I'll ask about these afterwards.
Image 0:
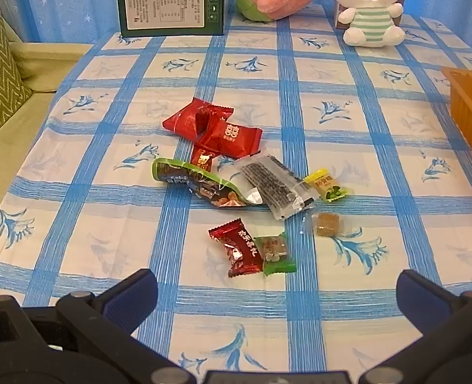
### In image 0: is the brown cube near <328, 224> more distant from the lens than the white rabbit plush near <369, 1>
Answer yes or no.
no

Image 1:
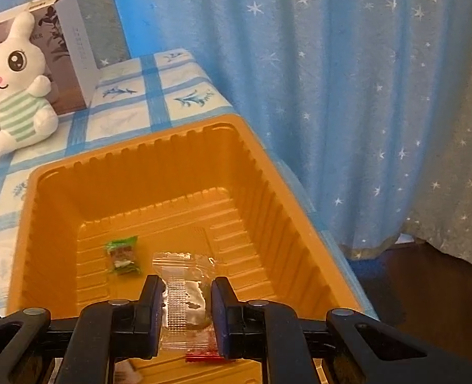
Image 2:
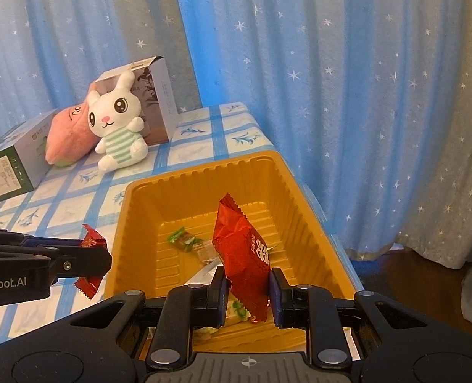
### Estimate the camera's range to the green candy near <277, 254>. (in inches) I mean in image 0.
11.9 inches

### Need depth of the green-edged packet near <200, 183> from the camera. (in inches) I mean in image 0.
13.6 inches

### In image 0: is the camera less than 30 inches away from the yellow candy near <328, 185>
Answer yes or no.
yes

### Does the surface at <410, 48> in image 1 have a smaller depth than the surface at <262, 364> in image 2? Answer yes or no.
no

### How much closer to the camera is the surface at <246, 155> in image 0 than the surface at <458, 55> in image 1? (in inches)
14.5 inches

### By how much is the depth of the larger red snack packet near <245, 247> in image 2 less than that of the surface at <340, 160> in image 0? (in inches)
10.5 inches

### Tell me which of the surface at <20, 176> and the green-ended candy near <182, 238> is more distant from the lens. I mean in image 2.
the surface at <20, 176>

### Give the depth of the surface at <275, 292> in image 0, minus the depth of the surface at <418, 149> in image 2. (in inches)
-19.2 inches

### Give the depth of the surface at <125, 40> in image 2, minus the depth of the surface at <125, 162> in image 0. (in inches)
9.5 inches

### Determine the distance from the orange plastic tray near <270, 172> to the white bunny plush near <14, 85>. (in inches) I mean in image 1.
14.7 inches

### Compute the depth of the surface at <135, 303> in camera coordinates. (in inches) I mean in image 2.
3.2 inches

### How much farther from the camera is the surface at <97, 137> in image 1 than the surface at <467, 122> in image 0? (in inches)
3.2 inches

